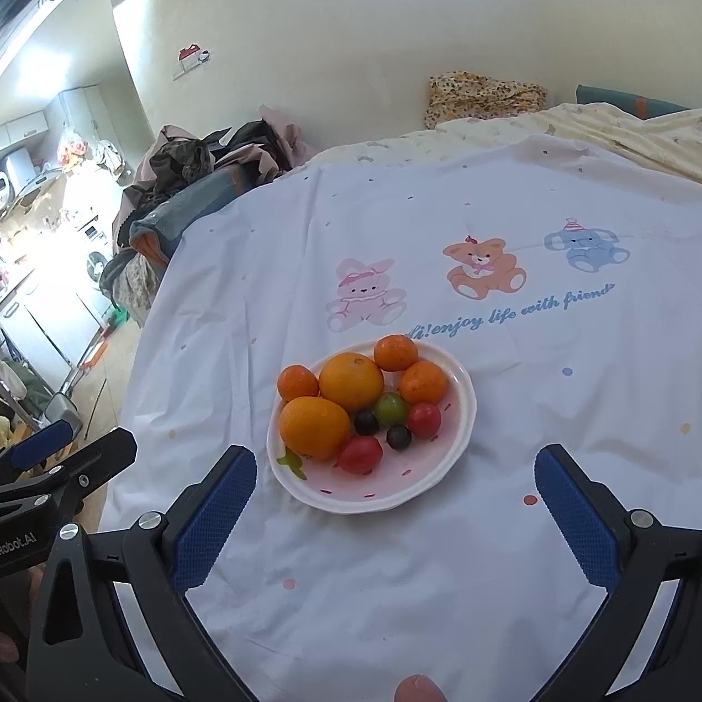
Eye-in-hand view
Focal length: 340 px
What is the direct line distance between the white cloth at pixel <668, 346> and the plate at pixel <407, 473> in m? 0.293
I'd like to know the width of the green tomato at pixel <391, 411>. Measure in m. 0.031
